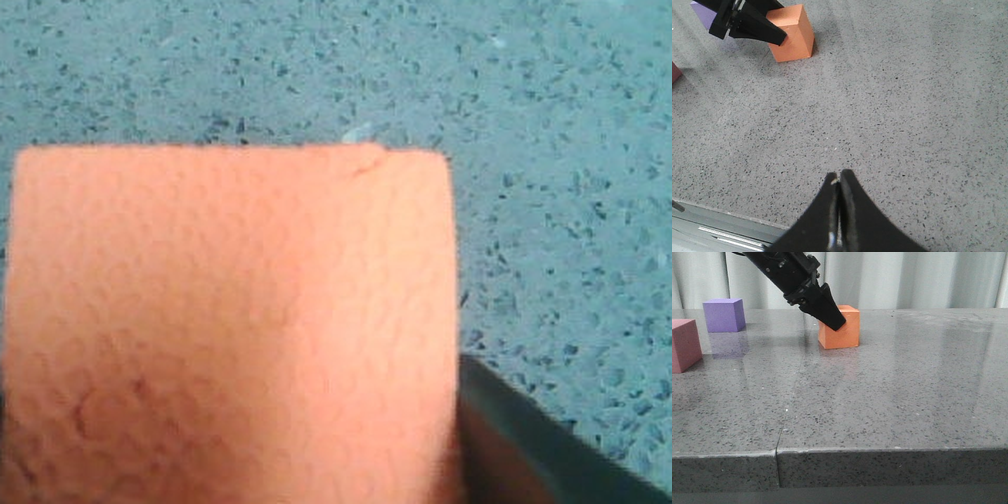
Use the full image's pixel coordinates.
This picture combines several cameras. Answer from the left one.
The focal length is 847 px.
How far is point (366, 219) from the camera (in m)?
0.111
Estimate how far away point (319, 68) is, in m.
0.192
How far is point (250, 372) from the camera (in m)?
0.103
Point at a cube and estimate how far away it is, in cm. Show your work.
Position in the image: (231, 378)
Opposite edges: (2, 388), (456, 388)
Apparent size = 456 - 2 = 454 px
Real size ≈ 5.5 cm
Distance = focal length × real size / apparent size = 847 × 5.5 / 454 = 10.3 cm
